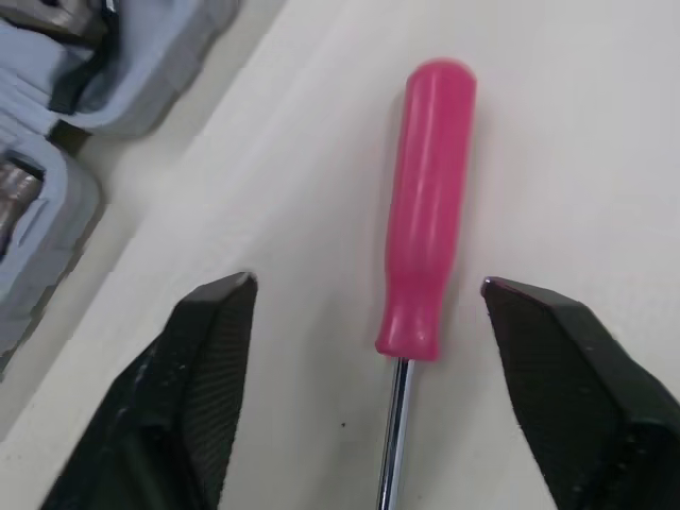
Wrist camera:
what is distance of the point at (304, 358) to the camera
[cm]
12.5 cm from the camera.
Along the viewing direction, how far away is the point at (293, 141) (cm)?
Approximately 13.2 cm.
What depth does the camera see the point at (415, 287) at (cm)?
It's 11.3 cm away.
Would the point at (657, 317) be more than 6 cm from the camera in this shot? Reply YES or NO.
YES.
